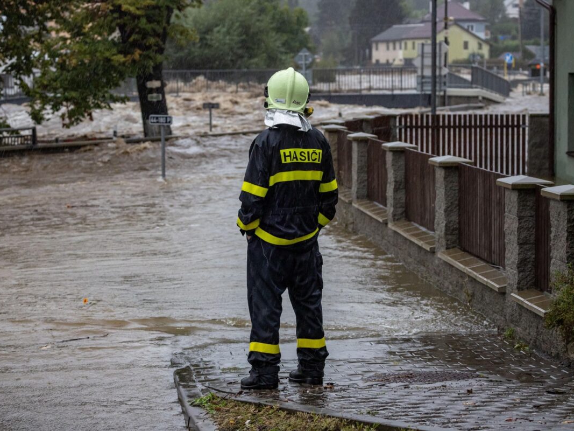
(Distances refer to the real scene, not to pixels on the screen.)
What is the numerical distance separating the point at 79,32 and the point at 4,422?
27671 mm

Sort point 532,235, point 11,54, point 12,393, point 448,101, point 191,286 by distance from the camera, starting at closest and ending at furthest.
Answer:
point 12,393, point 532,235, point 191,286, point 11,54, point 448,101

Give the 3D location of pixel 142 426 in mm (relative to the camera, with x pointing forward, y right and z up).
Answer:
(5330, -827, -1204)

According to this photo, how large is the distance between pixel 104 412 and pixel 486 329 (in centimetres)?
386

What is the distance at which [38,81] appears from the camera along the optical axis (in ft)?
98.4

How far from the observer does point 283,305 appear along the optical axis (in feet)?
30.4

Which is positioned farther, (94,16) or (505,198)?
(94,16)

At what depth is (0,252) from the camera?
13043mm

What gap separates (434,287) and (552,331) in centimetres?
332

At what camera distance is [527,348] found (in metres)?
7.33

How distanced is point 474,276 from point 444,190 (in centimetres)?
143

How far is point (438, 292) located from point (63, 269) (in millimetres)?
4617

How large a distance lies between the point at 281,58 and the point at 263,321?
235ft

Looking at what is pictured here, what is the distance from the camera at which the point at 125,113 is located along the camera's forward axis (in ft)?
152

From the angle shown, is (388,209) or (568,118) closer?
(388,209)

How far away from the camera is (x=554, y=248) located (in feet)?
22.9

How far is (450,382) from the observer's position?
592cm

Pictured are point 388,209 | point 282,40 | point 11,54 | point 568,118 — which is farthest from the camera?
point 282,40

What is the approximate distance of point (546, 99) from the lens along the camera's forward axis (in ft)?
174

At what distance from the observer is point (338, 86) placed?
5730cm

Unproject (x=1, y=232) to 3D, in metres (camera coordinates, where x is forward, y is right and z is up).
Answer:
(15.23, -4.67, -0.28)

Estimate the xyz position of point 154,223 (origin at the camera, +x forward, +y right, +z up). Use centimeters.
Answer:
(1589, -226, -13)

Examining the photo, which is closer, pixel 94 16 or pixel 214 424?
pixel 214 424
